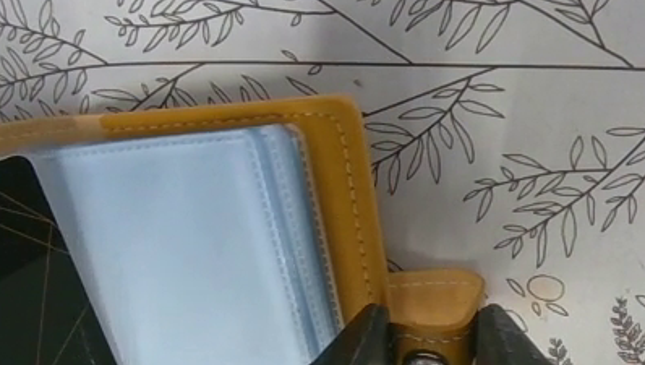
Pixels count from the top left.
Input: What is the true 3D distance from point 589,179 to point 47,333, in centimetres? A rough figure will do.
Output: 12
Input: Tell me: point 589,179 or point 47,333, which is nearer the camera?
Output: point 589,179
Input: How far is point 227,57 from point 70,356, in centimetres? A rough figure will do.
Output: 8
